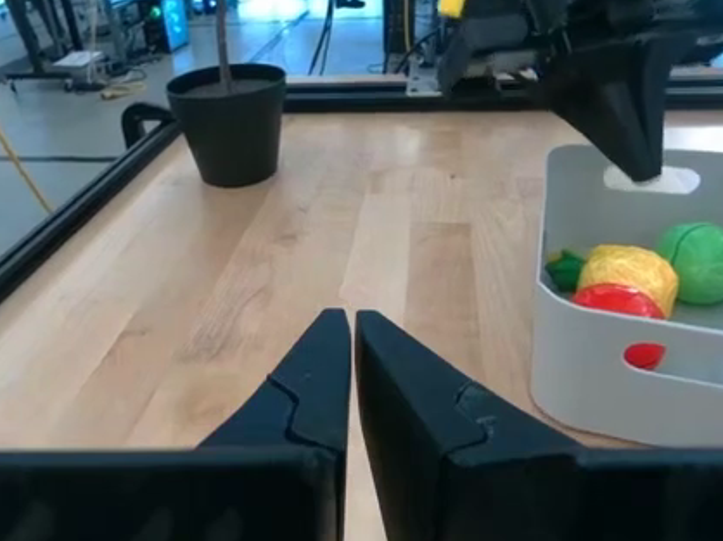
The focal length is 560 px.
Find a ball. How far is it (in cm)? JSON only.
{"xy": [708, 256], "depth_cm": 33.6}
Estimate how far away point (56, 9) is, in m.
4.453
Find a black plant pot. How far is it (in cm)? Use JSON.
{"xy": [227, 121], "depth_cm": 51.5}
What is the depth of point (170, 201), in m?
0.553
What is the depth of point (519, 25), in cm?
29.2
